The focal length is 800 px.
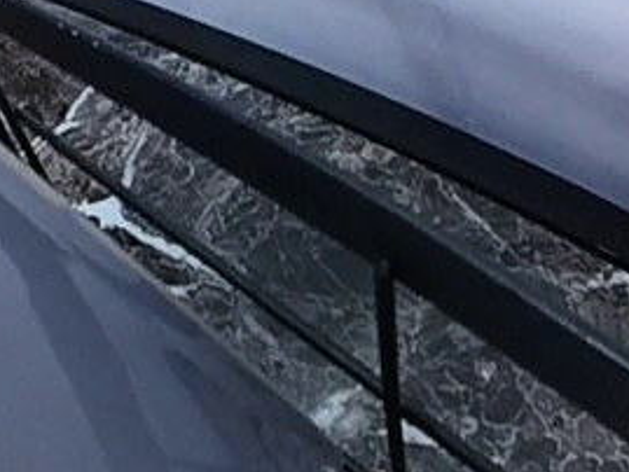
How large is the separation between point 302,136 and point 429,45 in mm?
62

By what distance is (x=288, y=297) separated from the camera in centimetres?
27.7

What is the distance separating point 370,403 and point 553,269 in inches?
2.99

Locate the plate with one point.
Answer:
(5,398)

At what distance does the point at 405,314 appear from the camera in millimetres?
263

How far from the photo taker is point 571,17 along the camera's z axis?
243 mm

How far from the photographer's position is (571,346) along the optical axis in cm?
8.1

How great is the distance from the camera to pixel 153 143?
13.52 inches

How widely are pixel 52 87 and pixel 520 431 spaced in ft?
0.938

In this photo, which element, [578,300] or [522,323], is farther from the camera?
[578,300]

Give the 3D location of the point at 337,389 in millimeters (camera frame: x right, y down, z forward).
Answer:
(7, 49, 252)

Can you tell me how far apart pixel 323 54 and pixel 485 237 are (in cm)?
12.9

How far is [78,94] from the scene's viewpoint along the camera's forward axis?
14.97 inches

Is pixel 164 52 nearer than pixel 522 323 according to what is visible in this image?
No

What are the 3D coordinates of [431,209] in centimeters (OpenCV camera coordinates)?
(4.2, -1.0, 28.6)

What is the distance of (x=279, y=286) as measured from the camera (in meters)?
0.281

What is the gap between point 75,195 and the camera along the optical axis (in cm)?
33.5
